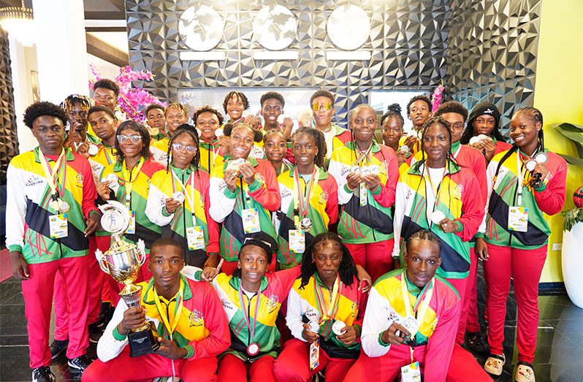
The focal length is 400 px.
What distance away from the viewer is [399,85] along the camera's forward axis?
7.87 meters

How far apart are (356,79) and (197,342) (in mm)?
6379

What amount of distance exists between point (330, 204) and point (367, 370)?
1.30 meters

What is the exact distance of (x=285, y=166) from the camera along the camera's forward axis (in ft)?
11.4

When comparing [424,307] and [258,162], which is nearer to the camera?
[424,307]

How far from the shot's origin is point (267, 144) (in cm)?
338

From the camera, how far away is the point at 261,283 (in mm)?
2805

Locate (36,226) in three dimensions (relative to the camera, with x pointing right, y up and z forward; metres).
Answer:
(-1.86, -0.26, 2.90)

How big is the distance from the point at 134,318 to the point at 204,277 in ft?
2.21

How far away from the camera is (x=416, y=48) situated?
25.5ft

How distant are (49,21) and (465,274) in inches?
219

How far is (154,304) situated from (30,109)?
169 cm

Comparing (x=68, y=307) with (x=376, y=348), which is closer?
(x=376, y=348)

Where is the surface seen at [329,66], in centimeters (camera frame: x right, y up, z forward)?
(73, 242, 774)

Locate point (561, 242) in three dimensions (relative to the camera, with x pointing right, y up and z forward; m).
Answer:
(3.20, -0.61, 4.70)

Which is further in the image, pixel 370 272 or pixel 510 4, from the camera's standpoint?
pixel 510 4

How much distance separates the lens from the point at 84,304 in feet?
10.1

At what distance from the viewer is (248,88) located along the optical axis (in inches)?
306

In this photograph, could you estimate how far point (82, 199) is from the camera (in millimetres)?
3156

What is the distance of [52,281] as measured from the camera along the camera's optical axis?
2982 millimetres

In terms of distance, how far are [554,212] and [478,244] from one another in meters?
0.63

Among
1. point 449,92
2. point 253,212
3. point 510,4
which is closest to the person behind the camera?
point 253,212

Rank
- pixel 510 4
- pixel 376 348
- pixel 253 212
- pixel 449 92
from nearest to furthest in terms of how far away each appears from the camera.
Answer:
pixel 376 348 < pixel 253 212 < pixel 510 4 < pixel 449 92
